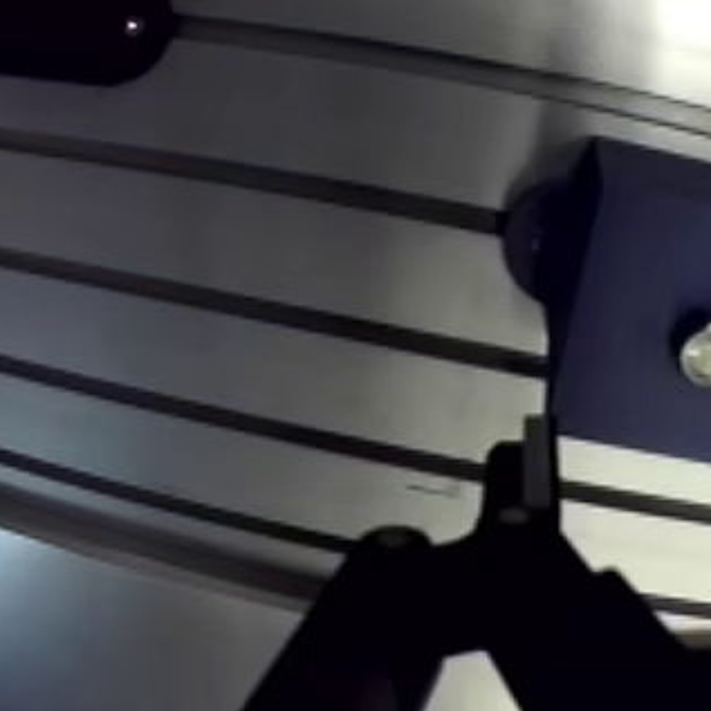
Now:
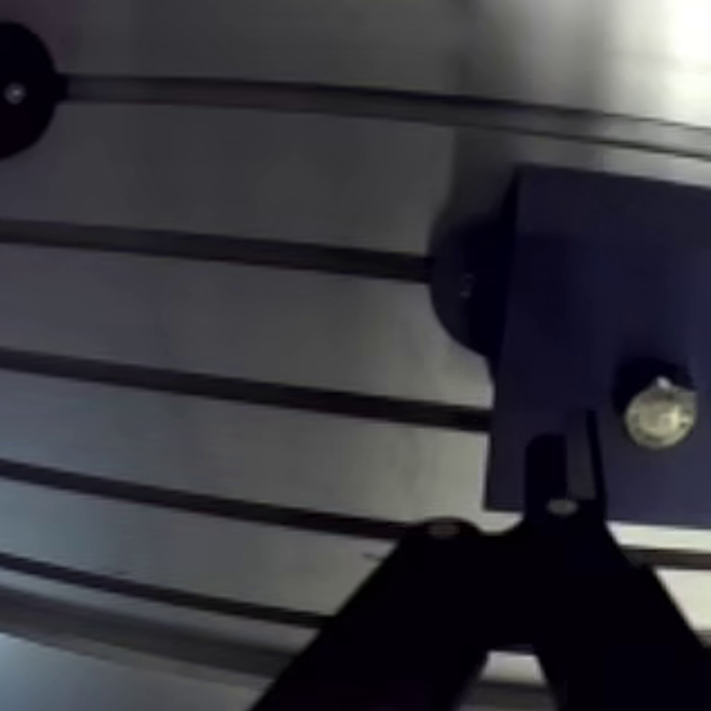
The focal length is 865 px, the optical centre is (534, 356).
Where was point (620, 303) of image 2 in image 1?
[682, 258]
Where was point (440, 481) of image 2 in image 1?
[490, 420]
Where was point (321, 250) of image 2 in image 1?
[404, 197]
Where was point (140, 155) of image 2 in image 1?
[244, 96]
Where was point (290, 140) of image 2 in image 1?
[388, 95]
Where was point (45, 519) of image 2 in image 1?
[102, 432]
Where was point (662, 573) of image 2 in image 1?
[680, 525]
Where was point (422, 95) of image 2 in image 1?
[511, 67]
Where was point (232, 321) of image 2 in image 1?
[313, 256]
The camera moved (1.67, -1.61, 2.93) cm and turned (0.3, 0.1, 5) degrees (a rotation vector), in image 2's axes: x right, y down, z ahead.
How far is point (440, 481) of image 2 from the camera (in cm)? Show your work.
Match in image 1: (490, 420)
Lens distortion: small
Corrected for the turn = (490, 420) rotated by (-0.3, -0.1, -5) degrees = (494, 428)
Shift in x = 494 − 440 = 54 px
Pixels from centre = 494 − 534 = -40 px
Depth = (focal length × move right − pixels from centre × move ahead) ÷ shift = (865 × 1.67 − (-40) × 2.93) ÷ 54 = (1444.55 − (-117.2)) ÷ 54 = 1561.75 ÷ 54 = 28.9 cm
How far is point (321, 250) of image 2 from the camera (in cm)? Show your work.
Match in image 1: (404, 197)
Lens distortion: small
Corrected for the turn = (404, 197) rotated by (-0.3, -0.1, -5) degrees = (389, 214)
Shift in x = 389 − 321 = 68 px
Pixels from centre = 389 − 534 = -145 px
Depth = (focal length × move right − pixels from centre × move ahead) ÷ shift = (865 × 1.67 − (-145) × 2.93) ÷ 68 = (1444.55 − (-424.85)) ÷ 68 = 1869.4 ÷ 68 = 27.5 cm
